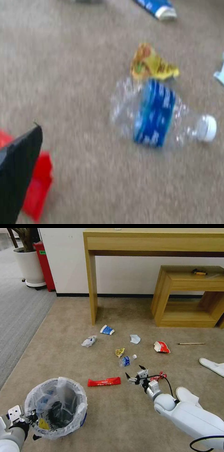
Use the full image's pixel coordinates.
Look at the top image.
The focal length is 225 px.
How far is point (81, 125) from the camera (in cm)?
33.2
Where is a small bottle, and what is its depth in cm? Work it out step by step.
Location: (160, 115)
Edges: (113, 95), (210, 141)
Apparent size = sqrt((210 - 113)^2 + (141 - 95)^2) = 107 px
True size ≈ 16.2 cm
Distance from the camera = focal length * true size / apparent size = 225 * 16.2 / 107 = 34.1 cm
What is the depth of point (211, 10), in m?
0.767
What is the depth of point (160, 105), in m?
0.312
